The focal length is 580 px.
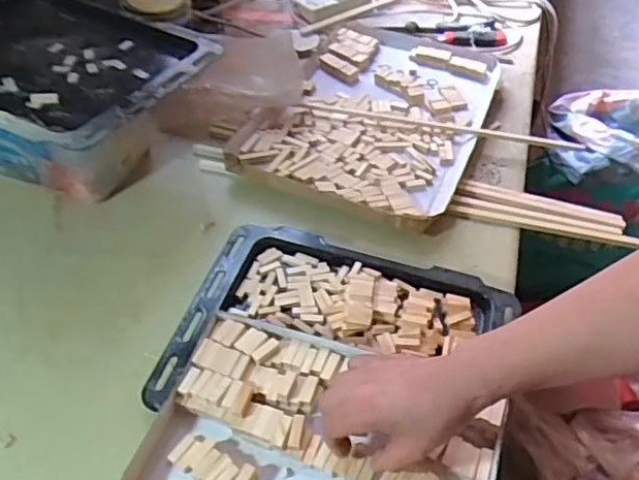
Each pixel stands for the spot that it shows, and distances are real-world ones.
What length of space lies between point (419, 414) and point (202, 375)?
22.1cm

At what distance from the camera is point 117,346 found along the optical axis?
64.8cm

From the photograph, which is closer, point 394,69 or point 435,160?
point 435,160

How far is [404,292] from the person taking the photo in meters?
0.68

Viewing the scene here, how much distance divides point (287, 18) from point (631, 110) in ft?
2.56

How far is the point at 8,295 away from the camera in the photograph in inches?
27.81

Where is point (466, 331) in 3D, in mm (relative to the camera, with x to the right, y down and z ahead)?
(163, 102, 637)

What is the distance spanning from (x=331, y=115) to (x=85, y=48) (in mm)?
367

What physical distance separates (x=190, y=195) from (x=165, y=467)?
1.368 ft

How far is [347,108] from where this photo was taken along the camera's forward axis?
949 mm

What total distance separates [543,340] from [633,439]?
0.97 meters

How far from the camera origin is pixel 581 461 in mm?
1218

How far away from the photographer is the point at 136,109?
2.168 ft

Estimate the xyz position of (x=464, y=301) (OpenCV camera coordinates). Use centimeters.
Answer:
(16.7, 7.1, 66.3)

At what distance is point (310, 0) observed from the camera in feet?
4.07

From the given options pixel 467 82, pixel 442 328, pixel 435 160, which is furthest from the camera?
pixel 467 82

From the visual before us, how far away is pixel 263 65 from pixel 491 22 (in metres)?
0.54

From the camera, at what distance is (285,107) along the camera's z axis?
0.94m

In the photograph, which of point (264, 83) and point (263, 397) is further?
point (264, 83)

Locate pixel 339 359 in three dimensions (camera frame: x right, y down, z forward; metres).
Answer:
(0.020, 0.120, 0.578)

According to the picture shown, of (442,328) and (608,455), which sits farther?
(608,455)

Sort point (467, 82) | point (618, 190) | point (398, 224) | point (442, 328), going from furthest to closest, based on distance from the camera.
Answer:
point (618, 190), point (467, 82), point (398, 224), point (442, 328)

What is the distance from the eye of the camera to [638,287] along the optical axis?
0.38 m
